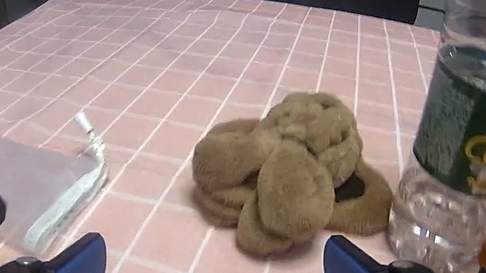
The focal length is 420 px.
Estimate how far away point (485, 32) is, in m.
0.142
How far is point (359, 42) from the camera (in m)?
0.484
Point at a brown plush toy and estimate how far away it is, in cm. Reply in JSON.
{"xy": [286, 176], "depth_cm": 21.0}
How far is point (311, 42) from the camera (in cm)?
48.0
